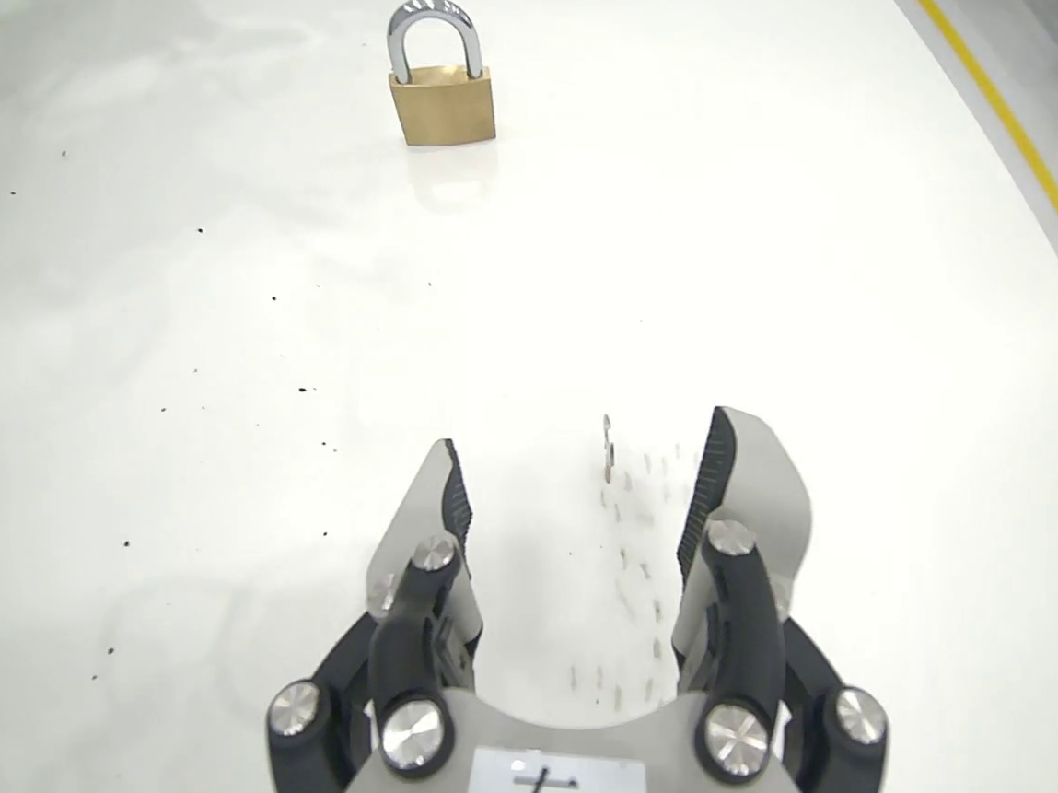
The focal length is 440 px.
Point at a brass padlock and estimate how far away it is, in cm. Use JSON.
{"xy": [441, 102], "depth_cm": 19.6}
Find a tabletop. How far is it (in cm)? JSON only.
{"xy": [794, 204], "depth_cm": 22.6}
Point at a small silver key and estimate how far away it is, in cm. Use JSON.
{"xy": [610, 447], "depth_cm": 18.5}
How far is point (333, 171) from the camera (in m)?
0.210
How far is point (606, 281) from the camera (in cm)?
20.6
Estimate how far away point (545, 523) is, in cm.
17.6
